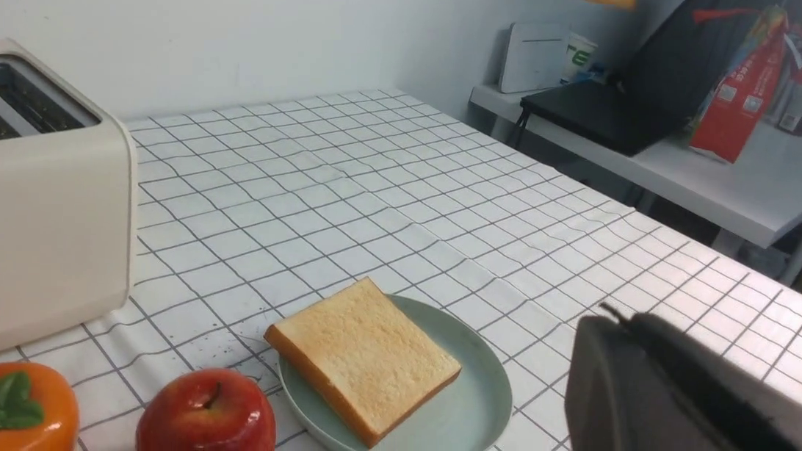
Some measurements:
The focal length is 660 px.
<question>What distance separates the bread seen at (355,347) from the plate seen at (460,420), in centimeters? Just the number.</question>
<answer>9.6</answer>
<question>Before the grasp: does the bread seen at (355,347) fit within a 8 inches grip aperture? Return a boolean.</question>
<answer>True</answer>
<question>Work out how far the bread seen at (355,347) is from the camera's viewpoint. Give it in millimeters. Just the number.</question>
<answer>504</answer>
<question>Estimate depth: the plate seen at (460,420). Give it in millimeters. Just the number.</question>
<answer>500</answer>
